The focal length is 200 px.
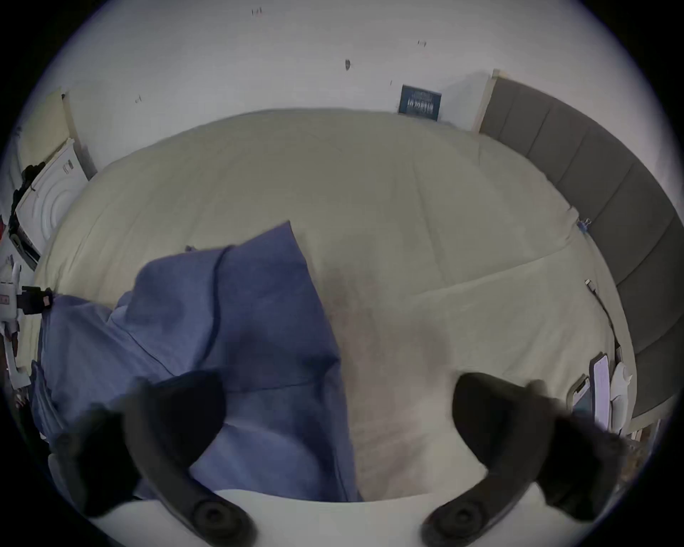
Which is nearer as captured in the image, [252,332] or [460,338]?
[460,338]

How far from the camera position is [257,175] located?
0.810 feet

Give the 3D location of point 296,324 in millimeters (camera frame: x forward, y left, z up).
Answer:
(173, 41, -44)

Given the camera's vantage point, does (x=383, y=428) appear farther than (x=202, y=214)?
No

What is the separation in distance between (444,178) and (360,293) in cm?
24.5

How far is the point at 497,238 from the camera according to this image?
201mm

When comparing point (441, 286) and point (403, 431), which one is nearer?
point (403, 431)

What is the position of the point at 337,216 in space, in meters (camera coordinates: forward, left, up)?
(0.202, 0.005, 0.059)

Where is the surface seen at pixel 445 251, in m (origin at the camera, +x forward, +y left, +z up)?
(0.185, -0.102, 0.022)

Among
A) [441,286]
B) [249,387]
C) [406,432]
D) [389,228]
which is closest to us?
[406,432]

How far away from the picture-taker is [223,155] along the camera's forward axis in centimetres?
29.9

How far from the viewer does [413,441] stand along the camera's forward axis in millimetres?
101

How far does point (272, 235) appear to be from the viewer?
0.176m

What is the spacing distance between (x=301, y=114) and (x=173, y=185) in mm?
457

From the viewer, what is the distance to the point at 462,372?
0.126 meters

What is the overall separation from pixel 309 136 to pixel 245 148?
0.127 meters

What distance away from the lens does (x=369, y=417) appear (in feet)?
0.364

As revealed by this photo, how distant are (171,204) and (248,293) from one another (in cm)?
19.6

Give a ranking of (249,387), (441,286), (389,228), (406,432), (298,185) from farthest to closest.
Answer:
(298,185) > (389,228) > (441,286) > (249,387) > (406,432)

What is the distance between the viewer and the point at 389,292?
0.520ft

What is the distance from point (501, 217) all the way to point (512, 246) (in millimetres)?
56

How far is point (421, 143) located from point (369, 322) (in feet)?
1.333

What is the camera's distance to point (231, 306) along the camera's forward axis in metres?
0.183
